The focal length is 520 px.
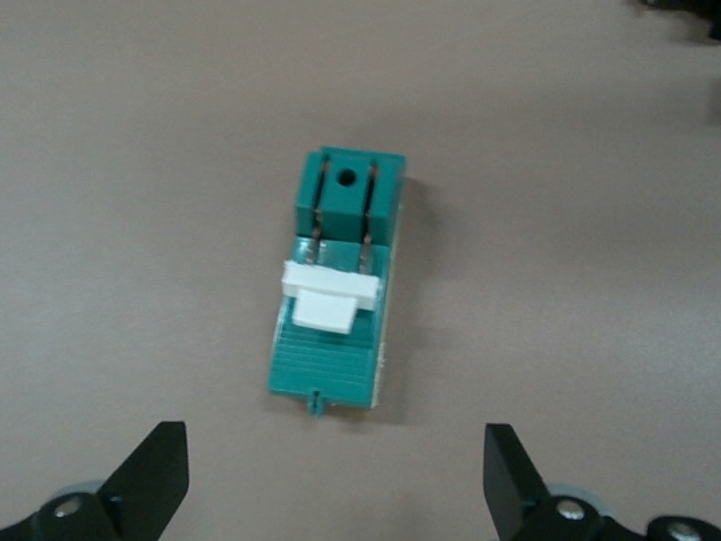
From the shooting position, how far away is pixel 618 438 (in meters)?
0.22

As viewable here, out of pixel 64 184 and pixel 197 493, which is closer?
pixel 197 493

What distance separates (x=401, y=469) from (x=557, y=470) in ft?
0.22

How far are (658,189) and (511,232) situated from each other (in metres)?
0.08

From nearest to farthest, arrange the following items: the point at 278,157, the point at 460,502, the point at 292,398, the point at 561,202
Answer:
the point at 460,502
the point at 292,398
the point at 561,202
the point at 278,157

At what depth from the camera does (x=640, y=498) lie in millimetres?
214

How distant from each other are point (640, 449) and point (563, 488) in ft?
0.12

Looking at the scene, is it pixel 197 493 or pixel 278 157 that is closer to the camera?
pixel 197 493

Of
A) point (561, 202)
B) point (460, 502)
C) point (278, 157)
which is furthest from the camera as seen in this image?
point (278, 157)

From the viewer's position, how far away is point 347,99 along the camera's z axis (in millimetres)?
295

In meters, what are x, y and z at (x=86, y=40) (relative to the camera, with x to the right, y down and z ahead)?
(-0.175, -0.146, 0.327)

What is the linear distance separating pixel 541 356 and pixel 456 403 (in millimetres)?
45

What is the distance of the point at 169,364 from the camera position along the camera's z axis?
25.0cm

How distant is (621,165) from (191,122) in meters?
0.24

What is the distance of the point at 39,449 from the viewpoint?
0.793ft

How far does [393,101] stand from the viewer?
0.29m

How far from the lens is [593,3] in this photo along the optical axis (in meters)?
0.30

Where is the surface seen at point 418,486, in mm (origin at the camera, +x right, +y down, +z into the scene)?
(25, 92, 223)

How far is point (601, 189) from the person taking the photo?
0.26 metres

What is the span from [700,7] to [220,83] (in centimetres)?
28.5

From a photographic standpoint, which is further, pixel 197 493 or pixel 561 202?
pixel 561 202

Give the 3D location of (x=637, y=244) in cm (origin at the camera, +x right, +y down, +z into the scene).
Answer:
(13.6, -1.3, 25.2)

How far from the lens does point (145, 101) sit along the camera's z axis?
1.007 feet
